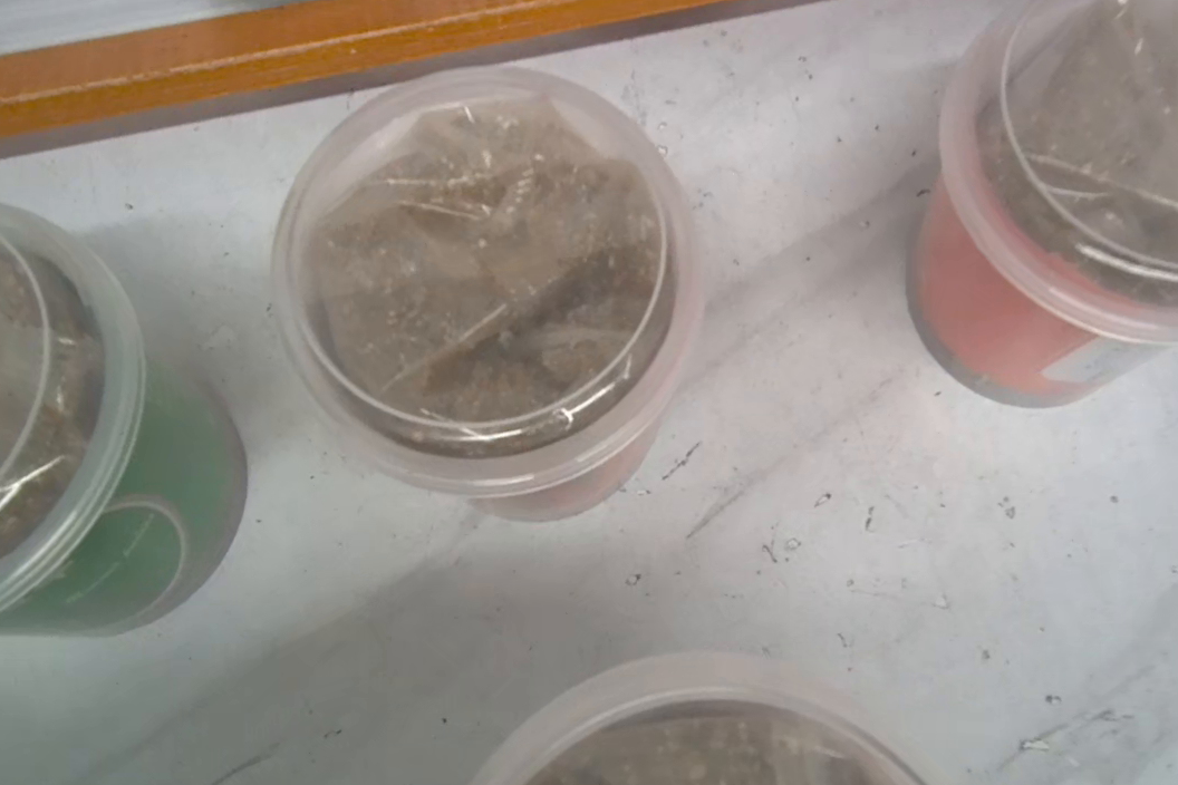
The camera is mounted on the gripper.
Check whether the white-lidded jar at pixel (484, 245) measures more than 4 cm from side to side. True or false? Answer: True.
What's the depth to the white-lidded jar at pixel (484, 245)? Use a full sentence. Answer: The white-lidded jar at pixel (484, 245) is at a depth of 5.3 in.
